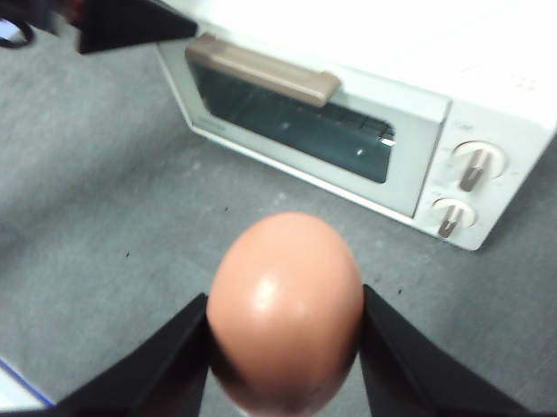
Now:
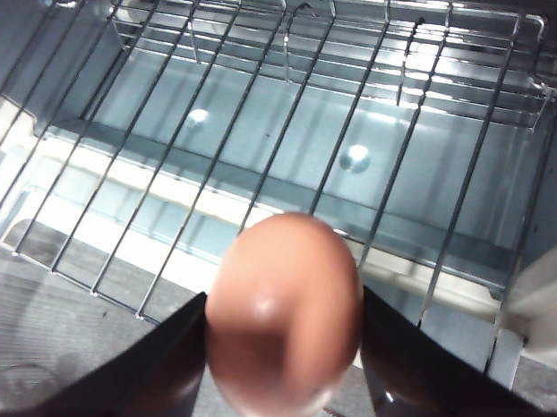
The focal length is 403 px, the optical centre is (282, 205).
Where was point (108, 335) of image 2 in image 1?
[228, 217]
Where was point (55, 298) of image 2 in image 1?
[199, 199]
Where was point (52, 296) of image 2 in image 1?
[197, 198]
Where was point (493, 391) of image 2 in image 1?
on the gripper
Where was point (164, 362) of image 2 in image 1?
on the gripper
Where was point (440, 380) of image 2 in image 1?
on the gripper
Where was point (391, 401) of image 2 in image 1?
on the gripper
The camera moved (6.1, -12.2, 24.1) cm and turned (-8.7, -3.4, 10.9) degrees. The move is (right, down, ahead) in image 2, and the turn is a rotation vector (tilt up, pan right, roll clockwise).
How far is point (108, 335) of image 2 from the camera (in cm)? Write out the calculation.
In image 1: (228, 217)
Lens distortion: small
With the camera's turn undone = (228, 217) rotated by (8.7, 3.4, -10.9) degrees = (249, 164)
Parallax in y = 164 - 335 = -171 px
Pixels from centre = 164 - 205 = -41 px
Depth = (focal length * move down - pixels from centre * move ahead) / parallax = (403 * (-12.2) - (-41) * 24.1) / (-171) = (-4916.6 - (-988.1)) / (-171) = -3928.5 / (-171) = 23.0 cm
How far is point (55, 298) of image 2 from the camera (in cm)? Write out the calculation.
In image 1: (199, 199)
Lens distortion: small
With the camera's turn undone = (199, 199) rotated by (8.7, 3.4, -10.9) degrees = (217, 152)
Parallax in x = 217 - 55 = 162 px
Pixels from centre = 217 - 282 = -65 px
Depth = (focal length * move right - pixels from centre * move ahead) / parallax = (403 * 6.1 - (-65) * 24.1) / 162 = (2458.3 - (-1566.5)) / 162 = 4024.8 / 162 = 24.8 cm
